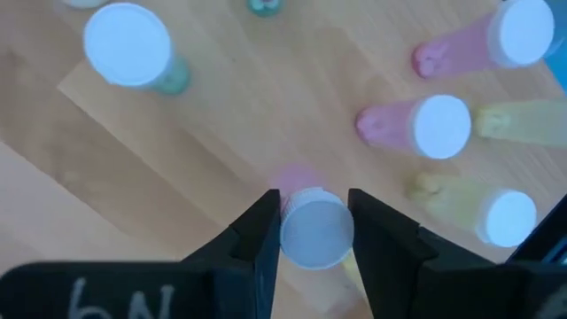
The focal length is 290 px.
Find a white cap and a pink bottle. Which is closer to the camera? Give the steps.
White cap: pixel (317, 224), depth ≈ 9.4 cm
Pink bottle: pixel (422, 127), depth ≈ 11.7 cm
Compare the depths: 9.4 < 11.7
Closer: white cap
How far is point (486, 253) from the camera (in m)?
0.208
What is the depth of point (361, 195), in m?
0.102
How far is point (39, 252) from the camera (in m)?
0.193
